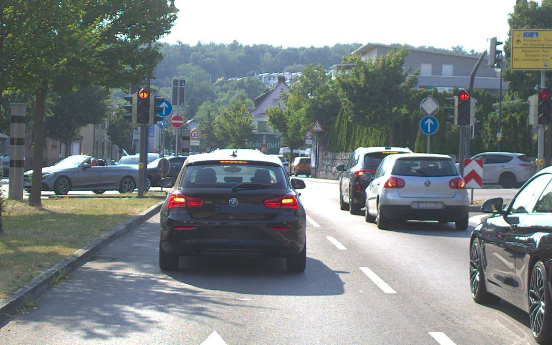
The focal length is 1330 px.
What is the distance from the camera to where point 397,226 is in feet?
83.4

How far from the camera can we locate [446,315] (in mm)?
12135

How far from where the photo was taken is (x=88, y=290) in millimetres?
13873

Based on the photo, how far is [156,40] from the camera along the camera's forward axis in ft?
103

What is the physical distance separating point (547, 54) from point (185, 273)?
27.4m

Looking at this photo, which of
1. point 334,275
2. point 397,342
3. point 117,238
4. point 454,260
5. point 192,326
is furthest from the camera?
point 117,238

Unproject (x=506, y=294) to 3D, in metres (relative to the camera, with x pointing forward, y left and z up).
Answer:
(13.16, -2.28, -1.20)

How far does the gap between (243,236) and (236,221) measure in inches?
7.6

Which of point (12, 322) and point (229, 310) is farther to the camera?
point (229, 310)

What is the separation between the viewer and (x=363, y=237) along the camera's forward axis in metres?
22.9

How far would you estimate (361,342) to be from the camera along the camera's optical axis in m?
10.4

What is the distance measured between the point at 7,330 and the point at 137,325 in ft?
3.64

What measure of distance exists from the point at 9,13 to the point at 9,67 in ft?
3.05

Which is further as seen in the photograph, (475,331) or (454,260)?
(454,260)

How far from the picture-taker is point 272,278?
1535 centimetres

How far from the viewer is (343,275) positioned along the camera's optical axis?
15963 mm

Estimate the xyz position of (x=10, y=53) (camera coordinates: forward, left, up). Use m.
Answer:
(19.48, 3.92, 1.74)

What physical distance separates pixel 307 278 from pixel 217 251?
1.10 metres

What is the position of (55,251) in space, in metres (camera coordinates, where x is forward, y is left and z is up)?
(17.03, 2.83, -1.01)

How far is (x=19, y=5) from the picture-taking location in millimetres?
18494

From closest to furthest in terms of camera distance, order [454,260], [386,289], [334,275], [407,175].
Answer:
1. [386,289]
2. [334,275]
3. [454,260]
4. [407,175]

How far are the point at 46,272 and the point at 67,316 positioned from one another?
2.72m

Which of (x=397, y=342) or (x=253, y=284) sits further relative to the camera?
(x=253, y=284)
